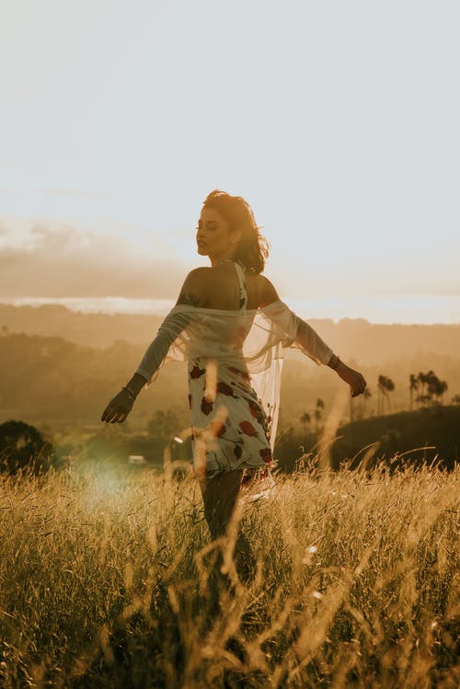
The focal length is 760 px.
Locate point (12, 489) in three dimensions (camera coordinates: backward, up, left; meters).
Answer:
(-6.96, -1.32, 1.98)

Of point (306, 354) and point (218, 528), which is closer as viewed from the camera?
point (218, 528)

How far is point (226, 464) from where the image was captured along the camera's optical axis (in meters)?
4.39

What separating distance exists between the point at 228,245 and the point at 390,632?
2.38 meters

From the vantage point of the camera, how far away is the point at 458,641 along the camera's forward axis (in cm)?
386

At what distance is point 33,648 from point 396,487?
3.92 m

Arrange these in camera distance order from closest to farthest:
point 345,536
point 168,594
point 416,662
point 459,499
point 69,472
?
point 416,662
point 168,594
point 345,536
point 459,499
point 69,472

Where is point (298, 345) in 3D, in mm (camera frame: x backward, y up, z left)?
(-5348, -6, -480)

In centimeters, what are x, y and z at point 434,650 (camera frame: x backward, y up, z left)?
(-375, -150, -100)

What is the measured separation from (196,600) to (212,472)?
70 cm

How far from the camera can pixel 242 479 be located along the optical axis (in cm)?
473

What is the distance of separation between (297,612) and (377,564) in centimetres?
78

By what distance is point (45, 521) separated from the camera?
4988 millimetres

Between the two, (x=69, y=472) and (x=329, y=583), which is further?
(x=69, y=472)

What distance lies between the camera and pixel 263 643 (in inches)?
149

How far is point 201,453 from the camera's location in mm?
4383

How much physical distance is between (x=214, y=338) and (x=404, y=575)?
5.58 ft

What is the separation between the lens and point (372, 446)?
654cm

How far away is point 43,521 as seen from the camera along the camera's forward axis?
17.3 ft

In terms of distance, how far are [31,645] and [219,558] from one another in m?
1.11

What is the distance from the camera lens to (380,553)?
4.54 metres

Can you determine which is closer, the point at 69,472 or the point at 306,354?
the point at 306,354

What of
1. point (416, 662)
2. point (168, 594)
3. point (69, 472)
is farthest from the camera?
point (69, 472)
